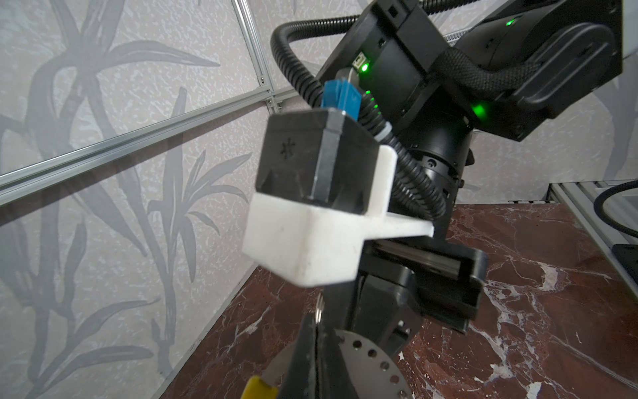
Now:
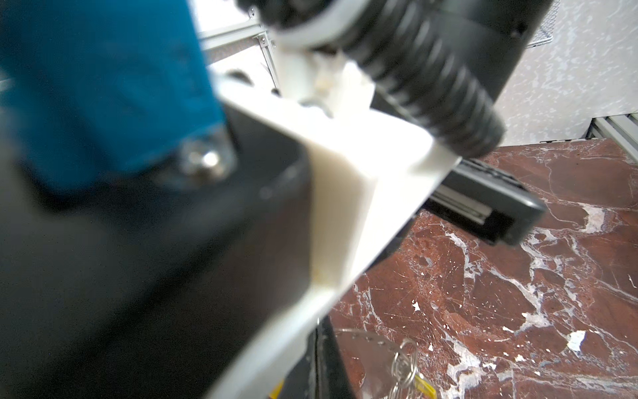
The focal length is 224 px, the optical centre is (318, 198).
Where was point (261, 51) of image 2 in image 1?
[267, 110]
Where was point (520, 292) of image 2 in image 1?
[489, 344]
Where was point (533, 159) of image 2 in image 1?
[501, 218]
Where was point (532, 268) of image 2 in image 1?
[499, 322]
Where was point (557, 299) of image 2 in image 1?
[519, 351]
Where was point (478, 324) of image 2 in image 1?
[454, 374]
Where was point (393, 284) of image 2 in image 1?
hidden
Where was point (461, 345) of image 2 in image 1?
[439, 395]
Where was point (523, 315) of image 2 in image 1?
[491, 366]
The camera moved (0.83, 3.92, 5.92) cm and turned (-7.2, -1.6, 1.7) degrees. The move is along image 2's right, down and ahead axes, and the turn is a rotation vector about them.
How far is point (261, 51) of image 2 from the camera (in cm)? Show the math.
Same point in image 1: (267, 110)
Lens distortion: small, but non-square pixels can throw off triangulation
Depth by eye ~ 64.6 cm
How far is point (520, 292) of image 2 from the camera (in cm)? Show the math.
Same point in image 1: (489, 344)
Lens distortion: small, but non-square pixels can throw off triangulation
Depth by eye ~ 29.0 cm
